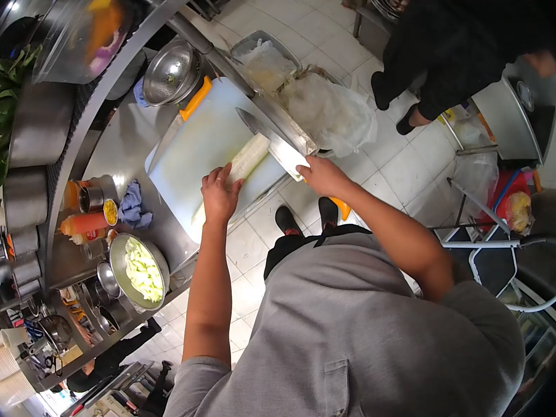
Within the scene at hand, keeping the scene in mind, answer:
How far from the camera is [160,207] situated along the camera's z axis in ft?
2.111

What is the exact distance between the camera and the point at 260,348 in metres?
0.244

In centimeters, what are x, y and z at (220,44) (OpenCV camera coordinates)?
(-16.9, -52.0, 51.7)

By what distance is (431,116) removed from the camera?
27.90 inches

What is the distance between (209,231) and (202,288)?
5.13 inches

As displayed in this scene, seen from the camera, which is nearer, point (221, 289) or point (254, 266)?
point (221, 289)

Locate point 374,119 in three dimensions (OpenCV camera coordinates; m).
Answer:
(0.394, -0.357, 0.752)

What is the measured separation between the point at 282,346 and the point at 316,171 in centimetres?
32.7

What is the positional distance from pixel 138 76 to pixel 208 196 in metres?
0.628

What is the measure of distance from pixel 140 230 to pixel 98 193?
1.018ft

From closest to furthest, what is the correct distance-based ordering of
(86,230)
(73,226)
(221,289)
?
(221,289)
(73,226)
(86,230)

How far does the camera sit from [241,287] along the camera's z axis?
1578mm

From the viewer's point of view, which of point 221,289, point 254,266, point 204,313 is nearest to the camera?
point 204,313

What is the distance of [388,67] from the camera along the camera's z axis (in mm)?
695

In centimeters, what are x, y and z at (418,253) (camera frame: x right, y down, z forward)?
(24.2, 7.6, 30.6)

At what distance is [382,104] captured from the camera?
1.074 metres

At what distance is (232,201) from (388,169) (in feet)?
3.620

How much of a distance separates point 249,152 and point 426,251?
1.416ft

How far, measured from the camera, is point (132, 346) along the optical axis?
142.4cm

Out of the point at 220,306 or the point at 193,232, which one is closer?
the point at 220,306

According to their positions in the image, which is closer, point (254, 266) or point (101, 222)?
point (101, 222)

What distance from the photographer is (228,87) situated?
1.639 ft

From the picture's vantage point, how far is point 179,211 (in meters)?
0.588
